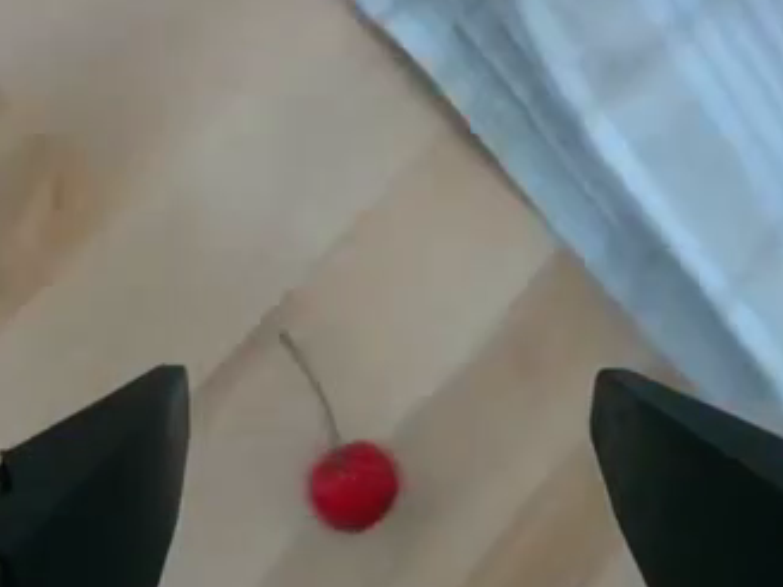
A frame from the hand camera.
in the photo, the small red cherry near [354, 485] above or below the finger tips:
below
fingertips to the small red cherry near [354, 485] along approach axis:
7.6 cm
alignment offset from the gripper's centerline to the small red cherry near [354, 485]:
left: 0.2 cm / down: 6.9 cm
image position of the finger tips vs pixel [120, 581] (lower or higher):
higher
